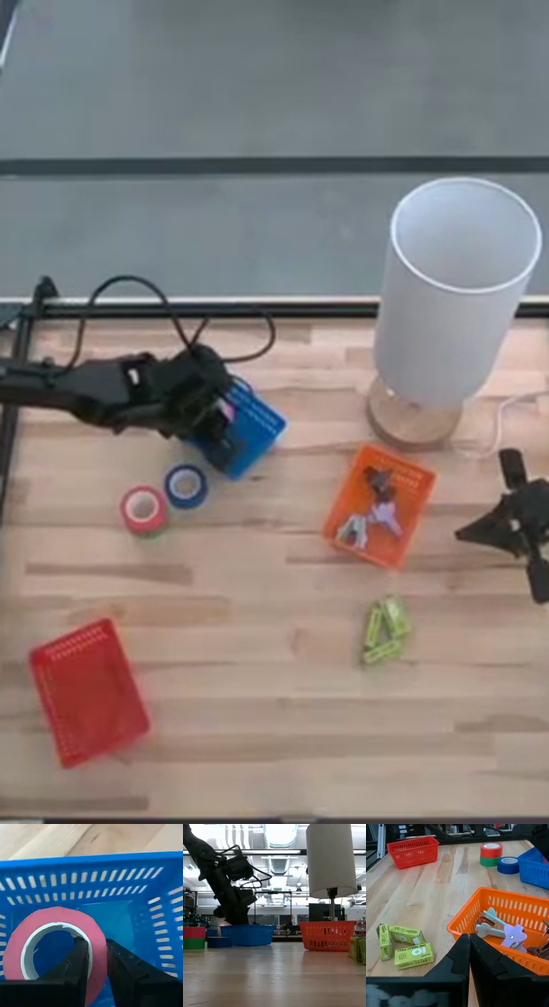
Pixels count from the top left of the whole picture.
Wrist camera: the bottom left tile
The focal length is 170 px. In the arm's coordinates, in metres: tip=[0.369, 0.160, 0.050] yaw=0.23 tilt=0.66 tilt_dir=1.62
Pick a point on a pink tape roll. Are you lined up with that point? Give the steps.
Pink tape roll: pixel (50, 925)
Going straight down, the gripper lands at: (96, 945)
Gap right in the picture ~ -0.031 m
Gap up in the picture ~ 0.012 m
Picture right, in the arm's axes = (cos(yaw), sin(yaw)) = (cos(0.23), sin(0.23)) = (0.974, 0.228)
Picture up, in the arm's axes = (-sin(yaw), cos(yaw)) = (-0.228, 0.974)
Move = gap right * picture right + gap up * picture up = -0.031 * (0.974, 0.228) + 0.012 * (-0.228, 0.974) = (-0.033, 0.005) m
New position = tip + move = (0.369, 0.160) + (-0.033, 0.005) = (0.336, 0.165) m
Distance to move = sqrt((-0.033)**2 + 0.005**2) = 0.033 m
Lined up (within 0.02 m)? 0.033 >= 0.02, so no
